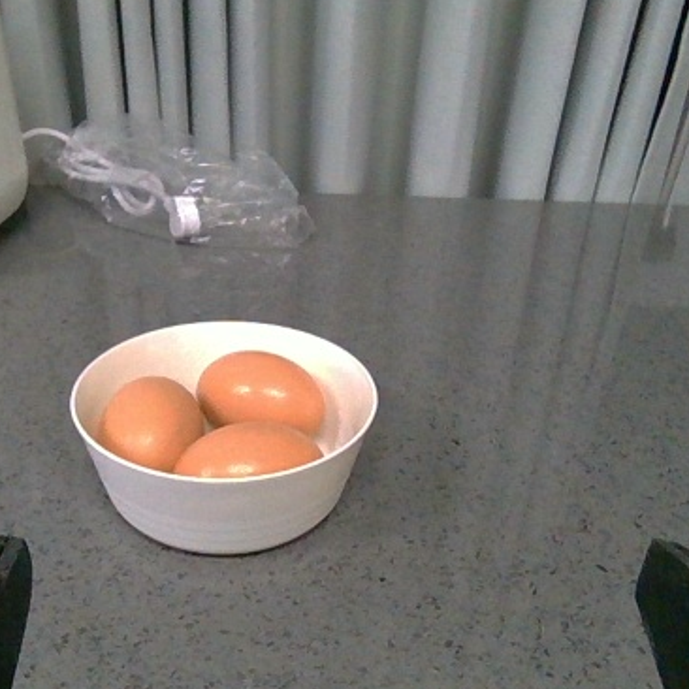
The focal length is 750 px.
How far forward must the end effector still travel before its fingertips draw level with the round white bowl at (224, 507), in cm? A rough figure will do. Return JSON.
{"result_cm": 13}
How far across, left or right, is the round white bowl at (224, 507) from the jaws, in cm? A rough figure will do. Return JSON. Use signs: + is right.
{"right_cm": -2}
